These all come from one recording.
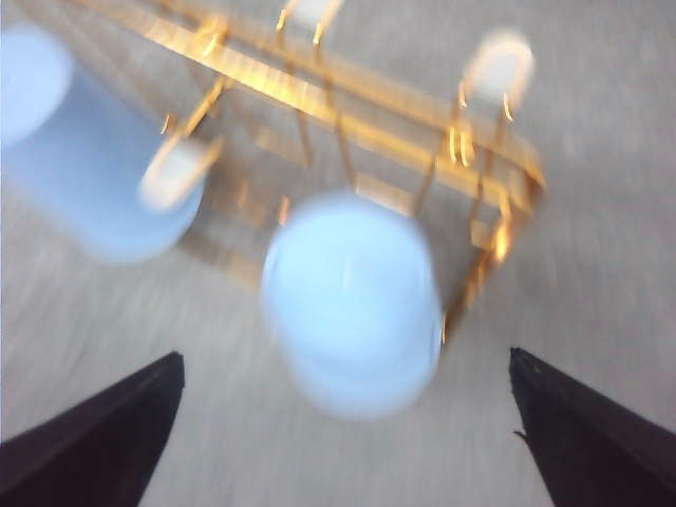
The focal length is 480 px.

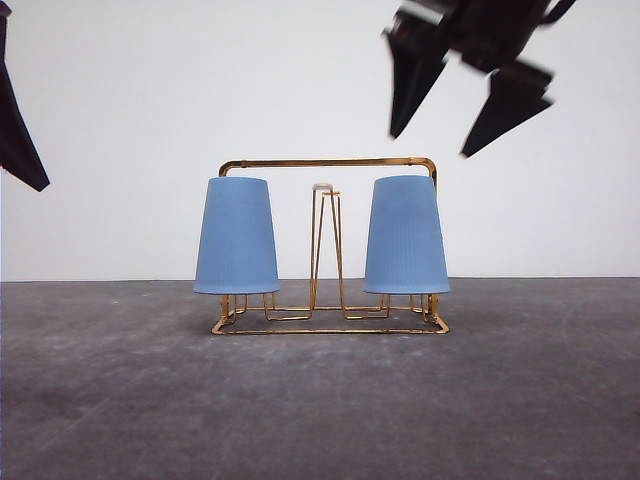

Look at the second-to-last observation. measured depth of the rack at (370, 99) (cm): 33.0
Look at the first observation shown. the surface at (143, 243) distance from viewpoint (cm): 27.0
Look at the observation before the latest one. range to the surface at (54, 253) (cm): 32.7
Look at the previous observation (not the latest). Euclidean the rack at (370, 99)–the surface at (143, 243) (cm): 17.5
